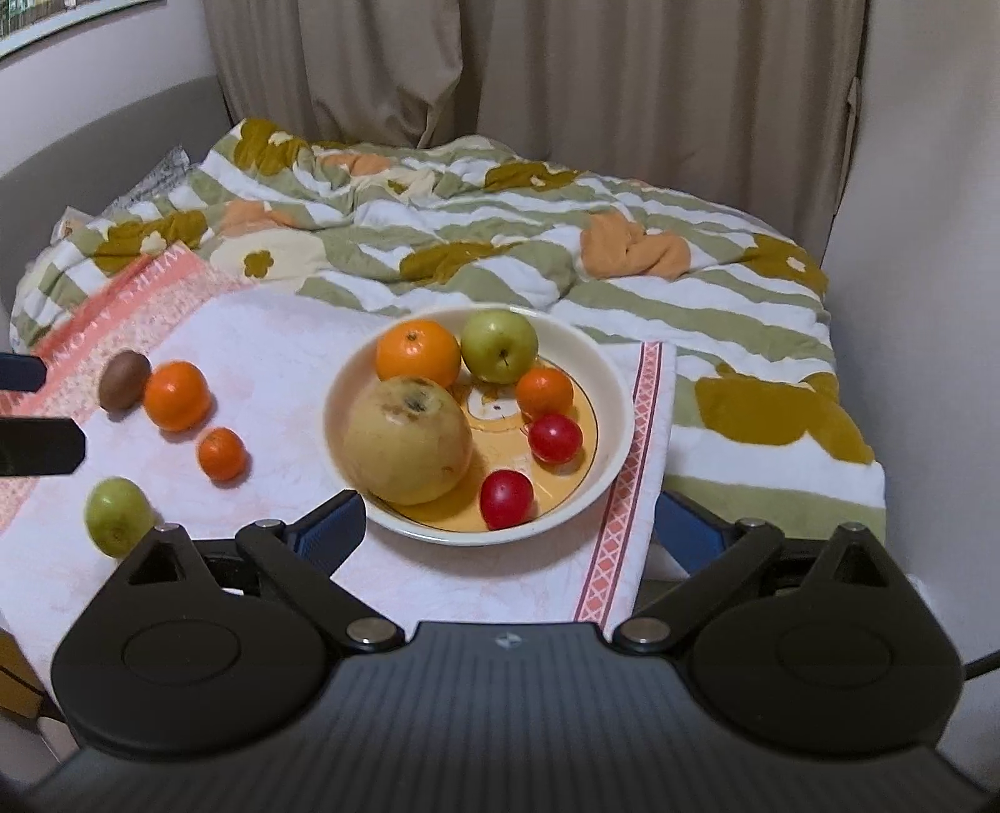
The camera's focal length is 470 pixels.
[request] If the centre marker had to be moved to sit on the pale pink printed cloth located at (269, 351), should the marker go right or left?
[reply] Left.
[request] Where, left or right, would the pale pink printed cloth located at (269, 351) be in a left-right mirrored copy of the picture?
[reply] Right.
